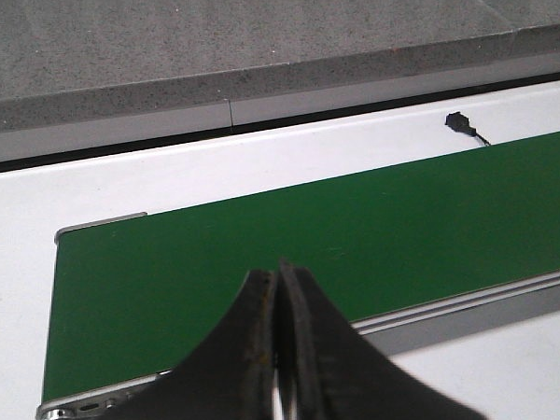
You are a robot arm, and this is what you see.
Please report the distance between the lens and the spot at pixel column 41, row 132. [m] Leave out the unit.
0.539
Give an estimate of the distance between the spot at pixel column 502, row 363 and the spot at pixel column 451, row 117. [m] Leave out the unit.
0.327
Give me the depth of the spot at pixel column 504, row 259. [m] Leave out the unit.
0.369
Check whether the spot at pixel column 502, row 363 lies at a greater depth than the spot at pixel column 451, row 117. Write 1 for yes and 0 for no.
0
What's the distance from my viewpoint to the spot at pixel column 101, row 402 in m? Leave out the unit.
0.307
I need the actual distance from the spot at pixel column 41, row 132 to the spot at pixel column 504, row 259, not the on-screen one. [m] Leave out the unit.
0.507
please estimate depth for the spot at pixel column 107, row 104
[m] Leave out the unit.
0.528
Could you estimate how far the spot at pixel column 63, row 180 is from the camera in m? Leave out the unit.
0.547
